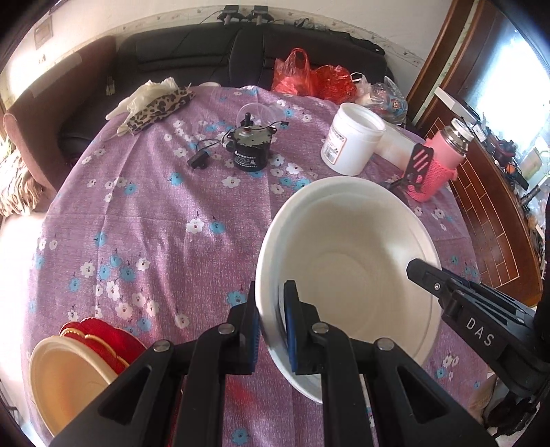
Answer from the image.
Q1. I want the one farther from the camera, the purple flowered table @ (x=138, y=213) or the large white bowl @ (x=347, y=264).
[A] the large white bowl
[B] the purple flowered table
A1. B

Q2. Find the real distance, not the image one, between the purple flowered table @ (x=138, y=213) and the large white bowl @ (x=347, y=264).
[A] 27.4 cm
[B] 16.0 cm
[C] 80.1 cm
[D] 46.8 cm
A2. A

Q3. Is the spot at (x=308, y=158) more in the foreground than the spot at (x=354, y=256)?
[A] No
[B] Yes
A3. A

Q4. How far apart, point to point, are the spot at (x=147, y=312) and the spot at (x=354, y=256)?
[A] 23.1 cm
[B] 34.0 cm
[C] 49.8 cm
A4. A

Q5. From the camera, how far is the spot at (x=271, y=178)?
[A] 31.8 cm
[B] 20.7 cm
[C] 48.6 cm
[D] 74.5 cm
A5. A

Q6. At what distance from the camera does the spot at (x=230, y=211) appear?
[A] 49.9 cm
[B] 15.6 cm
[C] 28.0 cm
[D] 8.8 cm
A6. C

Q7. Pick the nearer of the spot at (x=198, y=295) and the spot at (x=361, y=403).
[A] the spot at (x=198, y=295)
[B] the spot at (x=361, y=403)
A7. B

